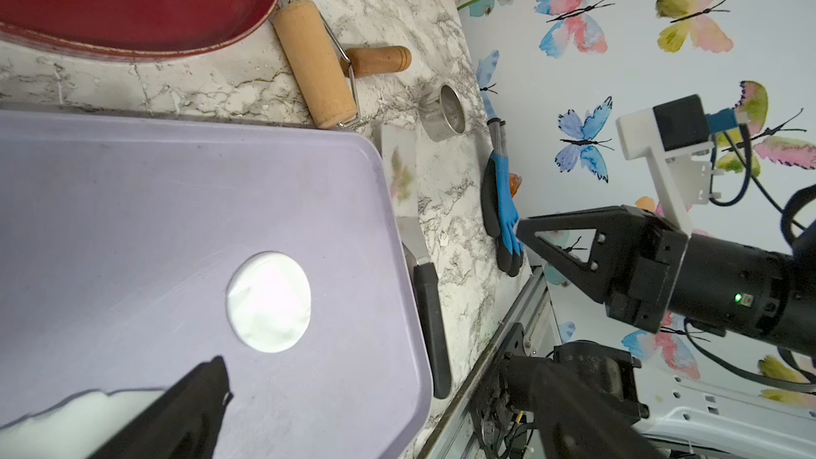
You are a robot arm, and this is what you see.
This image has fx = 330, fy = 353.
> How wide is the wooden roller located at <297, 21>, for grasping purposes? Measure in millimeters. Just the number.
39
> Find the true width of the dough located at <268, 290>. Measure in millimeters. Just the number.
62
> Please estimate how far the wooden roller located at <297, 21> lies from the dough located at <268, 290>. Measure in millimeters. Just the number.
200
